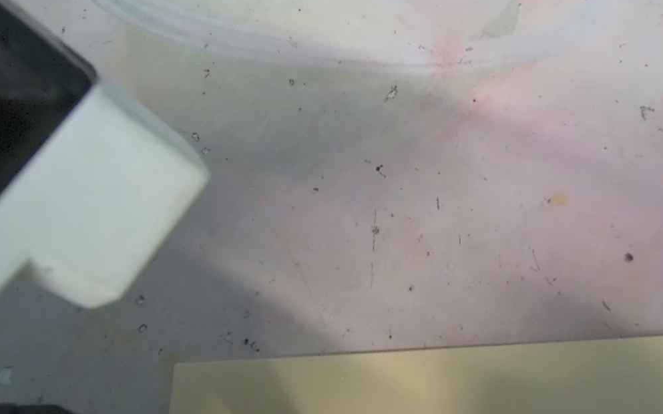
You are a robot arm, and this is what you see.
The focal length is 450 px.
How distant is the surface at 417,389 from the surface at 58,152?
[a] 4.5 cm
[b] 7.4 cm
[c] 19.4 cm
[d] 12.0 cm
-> [d]
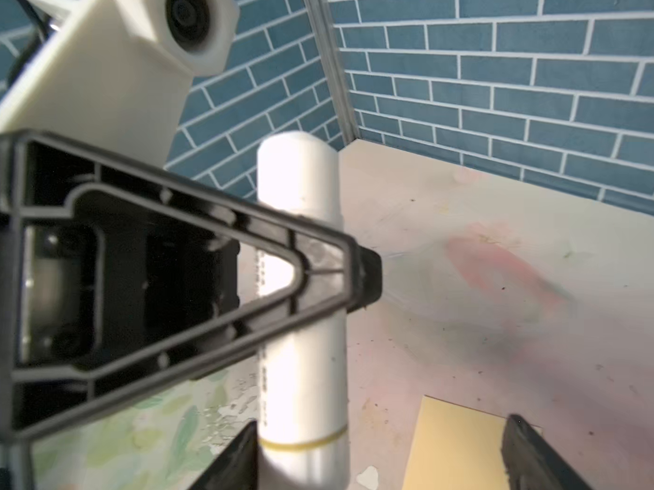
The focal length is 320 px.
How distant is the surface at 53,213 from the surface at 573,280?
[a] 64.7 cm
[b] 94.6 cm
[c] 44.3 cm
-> [c]
